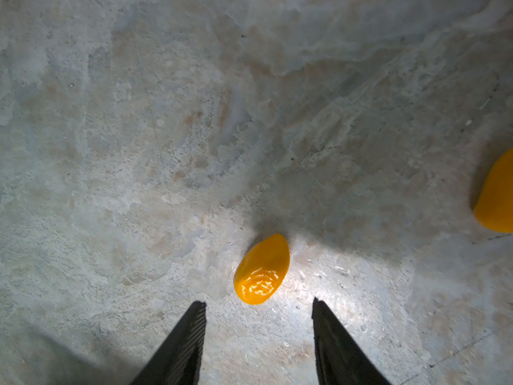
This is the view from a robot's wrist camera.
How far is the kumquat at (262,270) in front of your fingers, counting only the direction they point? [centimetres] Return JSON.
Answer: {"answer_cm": 2.0}
